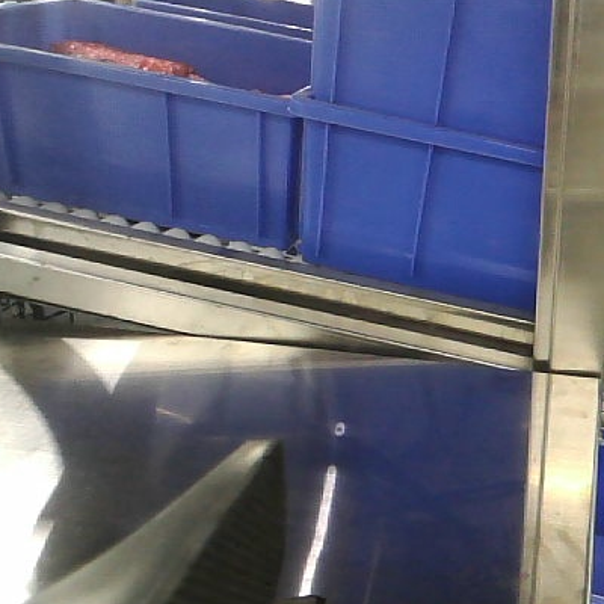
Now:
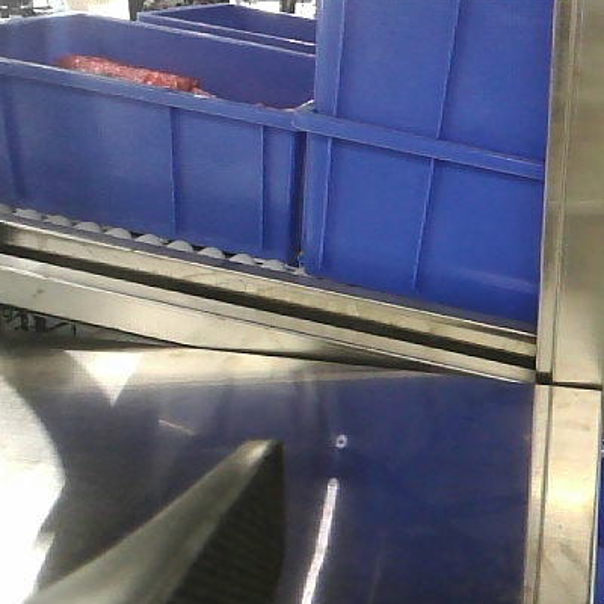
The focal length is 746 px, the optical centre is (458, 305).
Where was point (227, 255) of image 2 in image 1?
[224, 243]
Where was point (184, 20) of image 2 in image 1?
[181, 5]
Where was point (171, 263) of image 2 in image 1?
[168, 251]
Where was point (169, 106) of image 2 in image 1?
[165, 92]
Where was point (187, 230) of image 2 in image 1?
[184, 217]
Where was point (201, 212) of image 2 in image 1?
[198, 199]
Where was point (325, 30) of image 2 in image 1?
[322, 16]
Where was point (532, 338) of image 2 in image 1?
[530, 326]
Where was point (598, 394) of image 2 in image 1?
[596, 382]
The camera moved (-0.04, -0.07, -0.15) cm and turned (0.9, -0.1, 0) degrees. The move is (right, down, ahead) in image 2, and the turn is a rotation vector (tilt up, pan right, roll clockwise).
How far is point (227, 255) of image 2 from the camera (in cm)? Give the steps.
Match in image 1: (224, 243)
Lens distortion: small
With the camera's turn undone = (224, 243) rotated by (-0.9, 0.1, 0) degrees = (226, 255)
Shift in x = 226 - 227 = -1 px, too small to triangulate
Depth ~ 85.5 cm
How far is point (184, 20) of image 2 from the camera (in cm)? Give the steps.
Match in image 1: (181, 5)
Lens distortion: small
With the camera's turn undone = (181, 5) rotated by (-0.9, 0.1, 0) degrees = (184, 19)
Shift in y = 19 - 20 = -1 px, too small to triangulate
Depth ~ 119.8 cm
